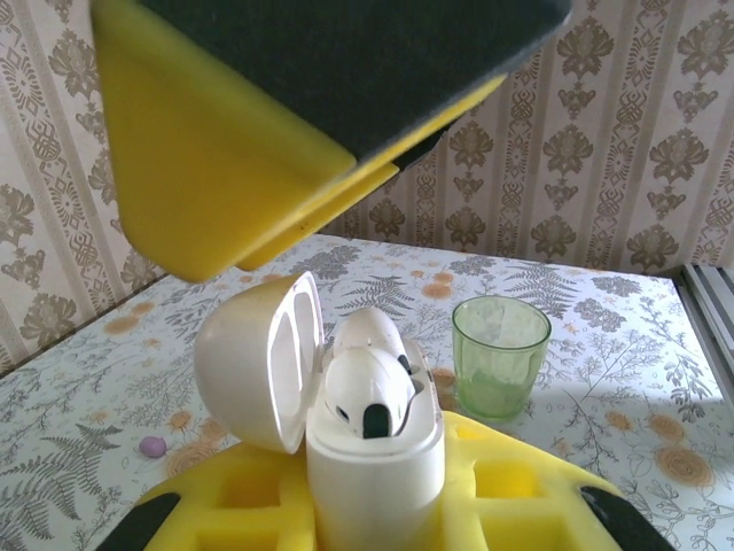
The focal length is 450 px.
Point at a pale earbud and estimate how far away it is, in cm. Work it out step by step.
Position in the image: (371, 390)
Opposite edges: (325, 375), (407, 407)
Span in the image = sqrt((407 - 325)^2 + (407 - 375)^2) = 88 px
Physical span ≈ 1.3 cm
Depth = focal length * physical span / span in the image = 450 * 1.3 / 88 = 6.6 cm
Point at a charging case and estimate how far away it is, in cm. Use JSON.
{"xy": [260, 355], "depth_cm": 6.1}
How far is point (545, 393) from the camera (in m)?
0.433
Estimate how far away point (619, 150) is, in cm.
62.2
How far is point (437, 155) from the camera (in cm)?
72.0
